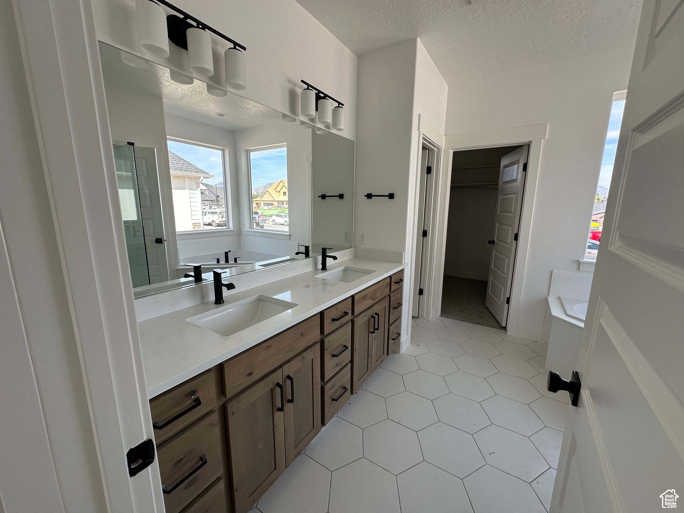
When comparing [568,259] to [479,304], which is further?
[479,304]

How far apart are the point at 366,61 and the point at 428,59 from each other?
548 millimetres

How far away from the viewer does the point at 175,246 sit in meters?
1.40

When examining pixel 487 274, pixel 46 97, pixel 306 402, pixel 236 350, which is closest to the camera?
pixel 46 97

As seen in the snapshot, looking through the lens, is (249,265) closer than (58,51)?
No

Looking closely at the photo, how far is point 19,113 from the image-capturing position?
326mm

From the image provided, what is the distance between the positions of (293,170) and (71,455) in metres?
1.91

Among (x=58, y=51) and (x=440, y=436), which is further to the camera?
(x=440, y=436)

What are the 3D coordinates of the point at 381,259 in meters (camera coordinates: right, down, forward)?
(0.37, 0.03, 2.64)

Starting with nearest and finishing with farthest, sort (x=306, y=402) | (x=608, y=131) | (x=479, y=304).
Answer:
(x=306, y=402)
(x=608, y=131)
(x=479, y=304)

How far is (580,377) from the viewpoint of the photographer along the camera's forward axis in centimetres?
73

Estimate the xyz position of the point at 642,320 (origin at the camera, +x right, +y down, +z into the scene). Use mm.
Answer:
(465, 99, 431)

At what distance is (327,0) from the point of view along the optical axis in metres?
1.79

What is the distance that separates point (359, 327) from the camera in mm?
1924

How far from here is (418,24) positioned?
2033 mm

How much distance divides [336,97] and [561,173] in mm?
2252

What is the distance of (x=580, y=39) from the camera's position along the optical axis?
2229 millimetres

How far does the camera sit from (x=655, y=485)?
355mm

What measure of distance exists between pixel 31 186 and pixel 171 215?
3.76 feet

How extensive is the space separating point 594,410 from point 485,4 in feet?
7.76

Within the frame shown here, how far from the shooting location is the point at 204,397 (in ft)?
3.16

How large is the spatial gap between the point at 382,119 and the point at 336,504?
268 centimetres

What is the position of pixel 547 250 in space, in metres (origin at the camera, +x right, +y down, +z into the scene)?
(2.09, -0.06, 2.83)
